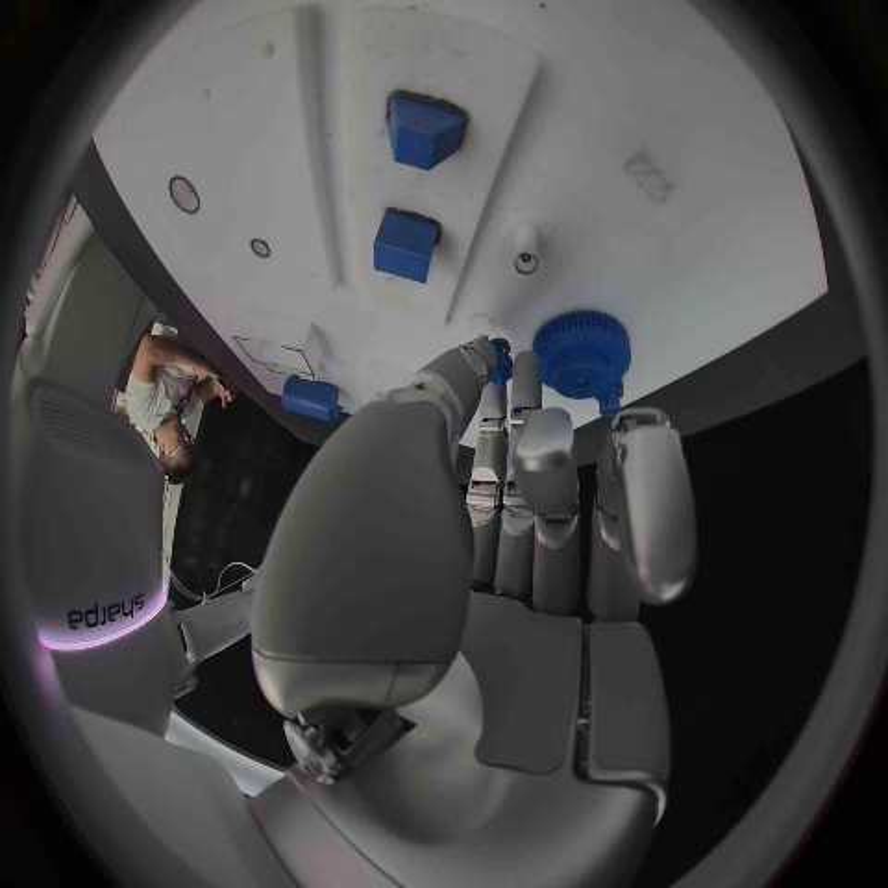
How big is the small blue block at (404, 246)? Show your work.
Real span ≈ 1.9 cm
Edges: (397, 274), (412, 217)
Span in pixels = √((412 − 397)² + (274 − 217)²) = 59 px
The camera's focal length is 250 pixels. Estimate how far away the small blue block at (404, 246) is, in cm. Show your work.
Depth = focal length × real span ÷ span in pixels = 250 × 1.9 ÷ 59 = 8.1 cm
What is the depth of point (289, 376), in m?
0.253
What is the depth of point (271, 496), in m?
1.618
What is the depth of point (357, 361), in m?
0.203
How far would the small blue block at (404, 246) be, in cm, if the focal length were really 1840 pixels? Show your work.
Depth = focal length × real span ÷ span in pixels = 1840 × 1.9 ÷ 59 = 59.3 cm
